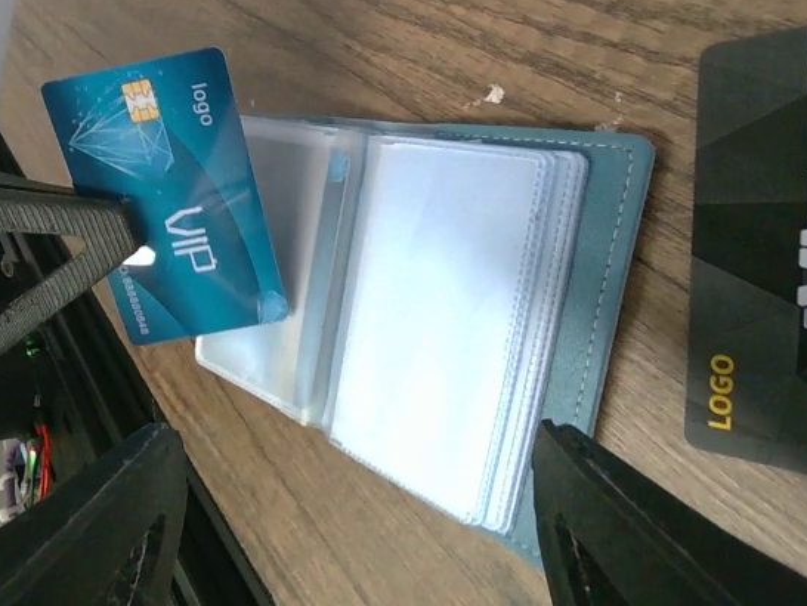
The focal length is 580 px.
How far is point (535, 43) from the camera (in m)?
0.149
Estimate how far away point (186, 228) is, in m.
0.173
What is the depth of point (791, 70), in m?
0.111
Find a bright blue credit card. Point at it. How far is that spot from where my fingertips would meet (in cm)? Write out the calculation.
Where the fingertips would meet: pixel (358, 459), depth ≈ 9.5 cm
Bright blue credit card: pixel (150, 132), depth ≈ 16.5 cm
Ahead = object depth - fingertip depth = 16.5 - 9.5 = 7.0 cm
Right of the fingertips ≈ -5.9 cm
Down from the fingertips ≈ -6.9 cm
Total distance = sqrt(ahead^2 + right^2 + down^2) = sqrt(7.0^2 + (-5.9)^2 + (-6.9)^2) = 11.5 cm
